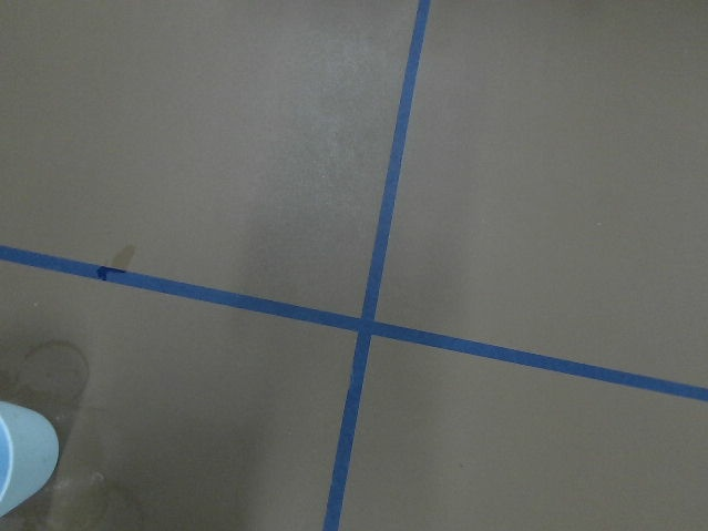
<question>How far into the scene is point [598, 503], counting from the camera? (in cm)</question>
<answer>It's 36.1 cm away.</answer>
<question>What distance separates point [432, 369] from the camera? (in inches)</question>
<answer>Estimated at 14.6 in.</answer>
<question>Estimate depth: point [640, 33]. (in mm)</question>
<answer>I'd estimate 474 mm.</answer>
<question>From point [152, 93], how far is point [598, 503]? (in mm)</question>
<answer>Somewhere around 448 mm.</answer>
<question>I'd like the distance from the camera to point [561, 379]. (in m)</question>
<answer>About 0.380 m.</answer>
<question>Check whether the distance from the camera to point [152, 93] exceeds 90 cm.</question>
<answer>no</answer>
